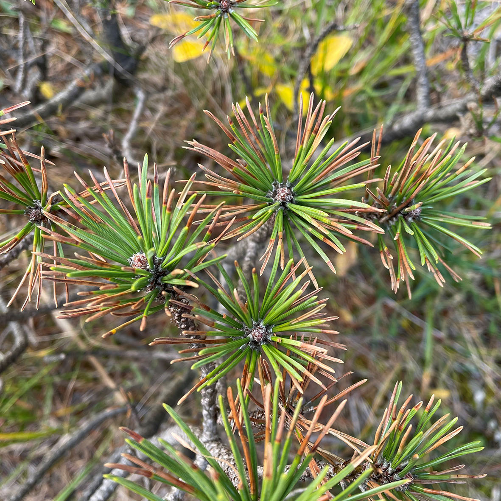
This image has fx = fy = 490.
The conifer sprig at 245,460 is at a depth of 6.2 inches.
Out of the bare twig at 445,109 and the spot at 375,63, closest to the camera is the bare twig at 445,109.
Ranking the spot at 140,241 and the spot at 382,316 by depth, the farther comes out as the spot at 382,316.
